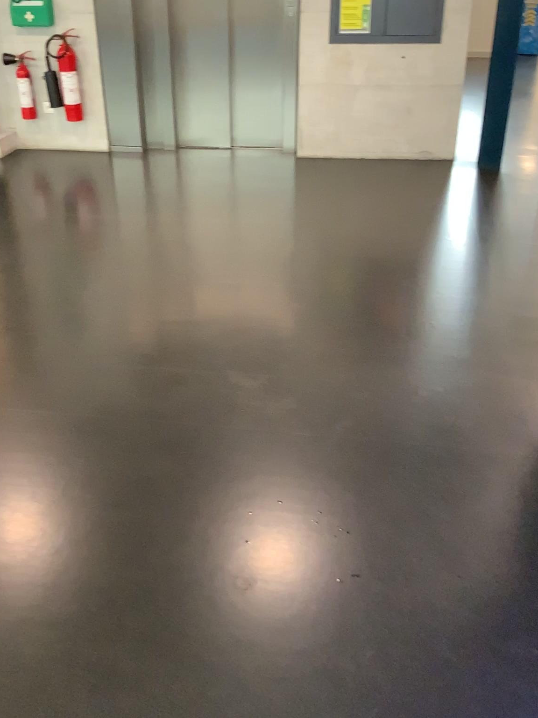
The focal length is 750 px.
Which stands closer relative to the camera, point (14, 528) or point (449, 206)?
point (14, 528)

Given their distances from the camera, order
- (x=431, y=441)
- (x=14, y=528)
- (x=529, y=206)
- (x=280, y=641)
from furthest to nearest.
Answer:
1. (x=529, y=206)
2. (x=431, y=441)
3. (x=14, y=528)
4. (x=280, y=641)

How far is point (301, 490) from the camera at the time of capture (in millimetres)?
2374

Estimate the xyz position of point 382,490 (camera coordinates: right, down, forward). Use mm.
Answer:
(353, 408, 2371)

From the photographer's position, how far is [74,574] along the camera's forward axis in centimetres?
206

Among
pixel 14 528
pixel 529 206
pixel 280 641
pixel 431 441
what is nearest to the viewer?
pixel 280 641

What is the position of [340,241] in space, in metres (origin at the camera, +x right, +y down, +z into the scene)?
(0.40, -0.67, 4.22)

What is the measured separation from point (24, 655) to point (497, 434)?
65.1 inches

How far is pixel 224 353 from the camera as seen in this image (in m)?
3.12

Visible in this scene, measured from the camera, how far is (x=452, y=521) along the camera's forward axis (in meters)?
2.24

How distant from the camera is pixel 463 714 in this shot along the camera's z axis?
5.63 ft

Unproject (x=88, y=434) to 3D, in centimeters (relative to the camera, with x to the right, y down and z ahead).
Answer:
(-64, 26, 263)

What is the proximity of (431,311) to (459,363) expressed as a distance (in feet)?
1.56

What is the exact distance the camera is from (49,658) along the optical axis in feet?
5.99

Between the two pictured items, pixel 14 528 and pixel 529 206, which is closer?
pixel 14 528

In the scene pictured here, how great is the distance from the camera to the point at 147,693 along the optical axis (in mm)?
1751

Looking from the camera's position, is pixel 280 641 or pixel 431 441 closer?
pixel 280 641

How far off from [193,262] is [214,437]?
1581mm

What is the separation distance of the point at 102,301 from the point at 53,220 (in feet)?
4.17

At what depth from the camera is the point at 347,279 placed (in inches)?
148

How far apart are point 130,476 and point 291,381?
0.79 m

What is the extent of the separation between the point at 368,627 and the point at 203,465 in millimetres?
793

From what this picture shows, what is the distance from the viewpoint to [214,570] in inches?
81.8
